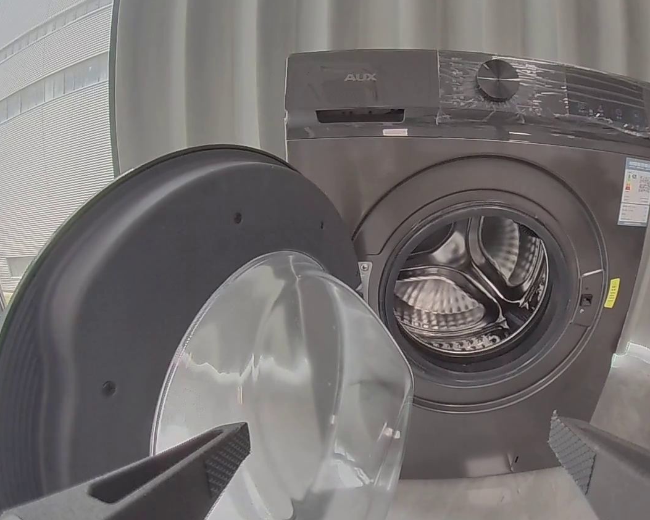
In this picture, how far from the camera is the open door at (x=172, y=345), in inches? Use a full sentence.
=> The camera is separated from the open door at (x=172, y=345) by 6.8 inches.
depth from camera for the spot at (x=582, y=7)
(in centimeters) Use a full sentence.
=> From the viewpoint of this photo, the spot at (x=582, y=7) is 58.8 centimeters away.
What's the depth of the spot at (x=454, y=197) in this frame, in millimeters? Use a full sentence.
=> The range from the camera to the spot at (x=454, y=197) is 428 millimeters.
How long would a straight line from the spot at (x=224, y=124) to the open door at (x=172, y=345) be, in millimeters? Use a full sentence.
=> The spot at (x=224, y=124) and the open door at (x=172, y=345) sit about 802 millimeters from each other.
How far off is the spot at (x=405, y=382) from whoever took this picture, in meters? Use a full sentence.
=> From the lens, the spot at (x=405, y=382) is about 0.343 meters away.
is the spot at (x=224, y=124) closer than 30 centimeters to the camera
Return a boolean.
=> false
